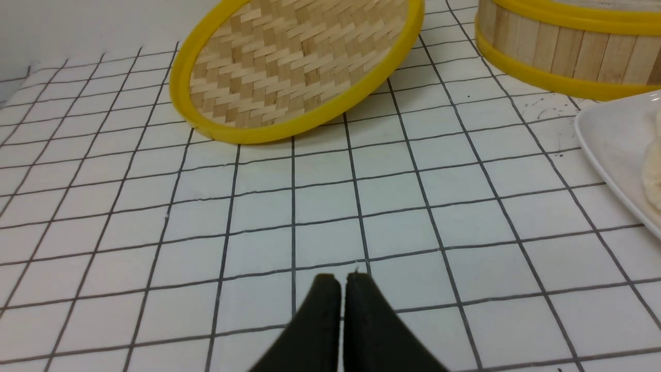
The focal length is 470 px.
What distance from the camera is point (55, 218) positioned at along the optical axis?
1.191 feet

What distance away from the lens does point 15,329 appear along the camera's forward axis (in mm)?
289

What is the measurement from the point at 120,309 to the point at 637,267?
30.8cm

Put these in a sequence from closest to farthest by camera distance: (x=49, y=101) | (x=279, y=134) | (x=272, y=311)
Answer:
(x=272, y=311) → (x=279, y=134) → (x=49, y=101)

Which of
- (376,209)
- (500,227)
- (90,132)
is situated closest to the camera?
(500,227)

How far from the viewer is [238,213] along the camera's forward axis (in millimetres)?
342

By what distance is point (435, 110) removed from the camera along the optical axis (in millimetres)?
408

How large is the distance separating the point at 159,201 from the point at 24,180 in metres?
0.141

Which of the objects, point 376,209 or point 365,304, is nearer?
point 365,304

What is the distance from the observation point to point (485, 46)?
456 mm

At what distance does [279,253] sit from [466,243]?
120mm

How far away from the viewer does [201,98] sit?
459 mm

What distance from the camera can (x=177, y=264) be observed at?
0.312 meters

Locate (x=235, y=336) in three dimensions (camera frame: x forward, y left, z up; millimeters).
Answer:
(266, 55, -82)

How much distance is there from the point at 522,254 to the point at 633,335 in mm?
69

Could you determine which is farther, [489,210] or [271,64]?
[271,64]

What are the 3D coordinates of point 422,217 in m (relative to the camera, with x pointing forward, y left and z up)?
(0.316, -0.061, -0.018)

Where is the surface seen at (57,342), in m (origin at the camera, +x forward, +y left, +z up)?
(0.278, 0.163, -0.090)

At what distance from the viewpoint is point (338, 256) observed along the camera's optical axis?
11.82 inches

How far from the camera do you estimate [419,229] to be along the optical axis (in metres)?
0.309

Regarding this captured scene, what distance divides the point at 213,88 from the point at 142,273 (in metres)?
0.225

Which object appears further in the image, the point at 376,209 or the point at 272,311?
the point at 376,209

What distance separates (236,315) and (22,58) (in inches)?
20.24
